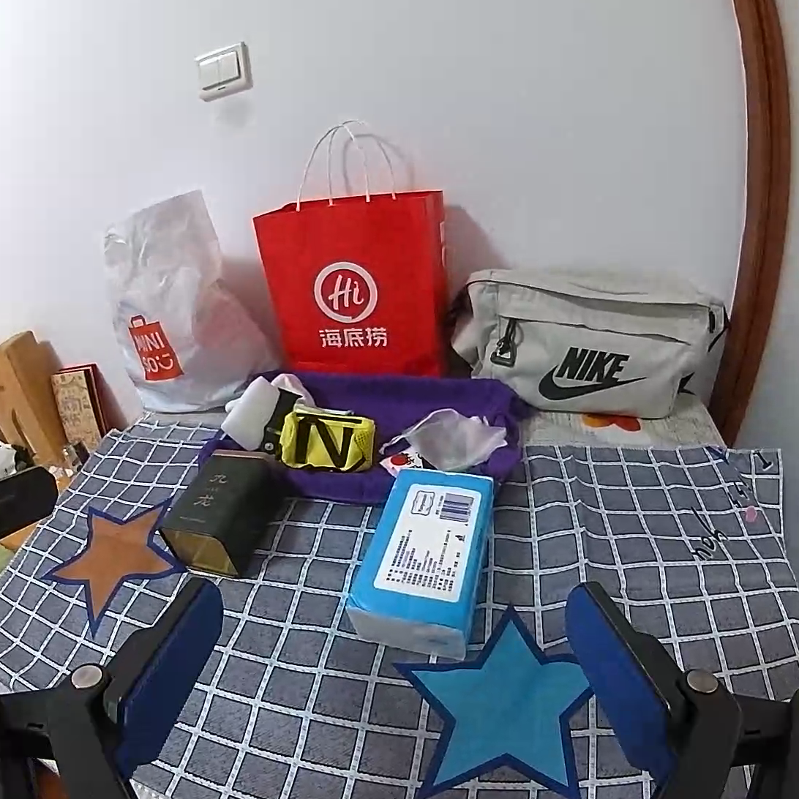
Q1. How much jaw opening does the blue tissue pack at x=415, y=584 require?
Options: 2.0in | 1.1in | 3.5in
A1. 3.5in

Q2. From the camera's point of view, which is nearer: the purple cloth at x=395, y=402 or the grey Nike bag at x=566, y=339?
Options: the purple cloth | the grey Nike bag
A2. the grey Nike bag

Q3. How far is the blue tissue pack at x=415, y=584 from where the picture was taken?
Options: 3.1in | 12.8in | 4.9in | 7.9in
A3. 12.8in

